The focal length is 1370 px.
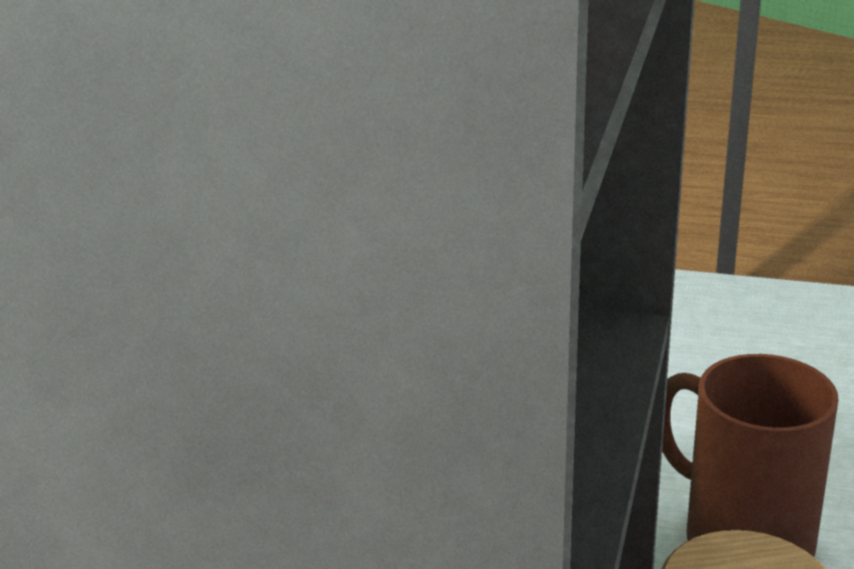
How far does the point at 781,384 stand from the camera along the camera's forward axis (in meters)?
0.789

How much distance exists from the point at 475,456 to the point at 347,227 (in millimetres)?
64

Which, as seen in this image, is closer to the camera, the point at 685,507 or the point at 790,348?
the point at 685,507

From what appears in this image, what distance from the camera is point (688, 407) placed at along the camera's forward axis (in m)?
0.923

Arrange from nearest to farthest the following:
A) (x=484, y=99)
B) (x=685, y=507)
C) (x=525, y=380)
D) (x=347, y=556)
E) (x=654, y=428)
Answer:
(x=484, y=99) < (x=525, y=380) < (x=347, y=556) < (x=654, y=428) < (x=685, y=507)

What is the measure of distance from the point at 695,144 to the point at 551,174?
10.938 feet

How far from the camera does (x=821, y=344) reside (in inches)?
38.80

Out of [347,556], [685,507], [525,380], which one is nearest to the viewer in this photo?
[525,380]

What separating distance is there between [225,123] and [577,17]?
0.080 meters

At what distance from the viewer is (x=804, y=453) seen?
2.404ft

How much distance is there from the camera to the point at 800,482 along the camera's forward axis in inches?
29.22

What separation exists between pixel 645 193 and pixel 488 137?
1.088 ft

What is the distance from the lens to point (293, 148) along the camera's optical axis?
291mm

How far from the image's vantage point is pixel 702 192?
3286mm

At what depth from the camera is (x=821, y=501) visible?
76.8 cm

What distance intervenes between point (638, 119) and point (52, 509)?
0.316 m

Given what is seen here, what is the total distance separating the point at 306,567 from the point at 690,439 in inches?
22.75

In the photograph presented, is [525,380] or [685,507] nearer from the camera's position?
[525,380]

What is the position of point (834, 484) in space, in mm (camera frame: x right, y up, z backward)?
(253, -124, -847)

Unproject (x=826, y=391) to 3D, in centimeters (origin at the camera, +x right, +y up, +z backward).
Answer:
(22.2, -6.0, -76.1)

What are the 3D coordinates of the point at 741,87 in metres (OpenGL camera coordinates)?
(0.585, 0.367, -2.544)

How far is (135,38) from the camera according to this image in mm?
288

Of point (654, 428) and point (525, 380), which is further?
point (654, 428)
